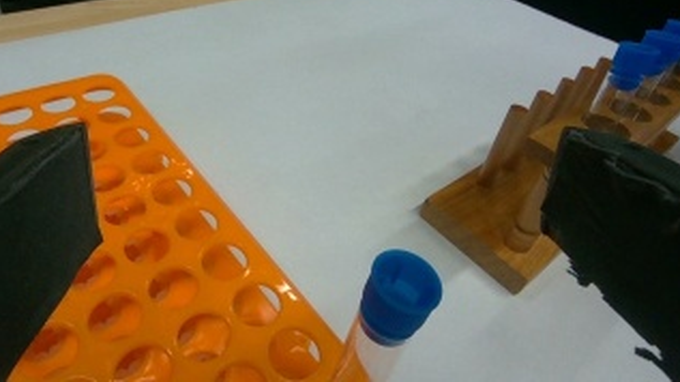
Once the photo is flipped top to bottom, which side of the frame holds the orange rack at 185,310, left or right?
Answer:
left
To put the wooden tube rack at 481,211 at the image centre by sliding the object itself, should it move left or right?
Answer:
left
